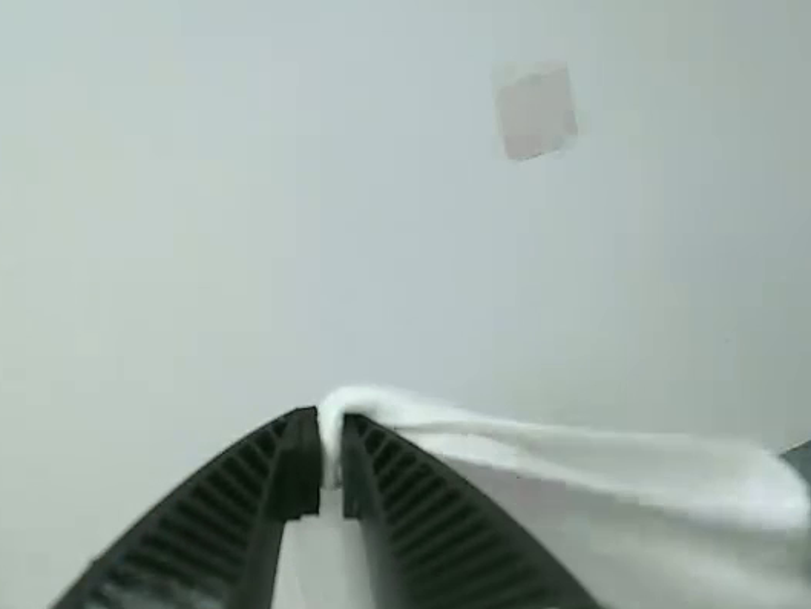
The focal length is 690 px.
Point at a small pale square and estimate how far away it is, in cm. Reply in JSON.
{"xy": [537, 111], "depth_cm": 50.6}
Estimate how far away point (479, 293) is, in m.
0.531
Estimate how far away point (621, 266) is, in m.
0.545
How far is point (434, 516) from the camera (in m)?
0.101
